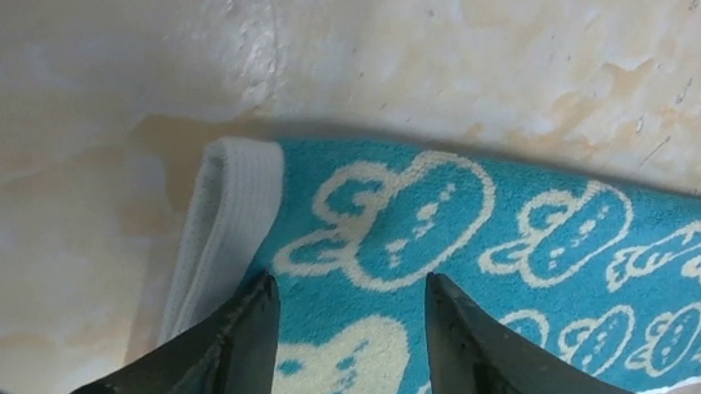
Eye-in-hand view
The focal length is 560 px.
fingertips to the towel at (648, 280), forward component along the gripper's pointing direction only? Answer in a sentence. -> Only counting the approach direction, the towel at (648, 280) is forward of the fingertip plane by 2.6 inches.
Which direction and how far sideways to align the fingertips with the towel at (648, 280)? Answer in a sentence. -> The lateral move that lines the hand up with the towel at (648, 280) is 5.7 inches right.
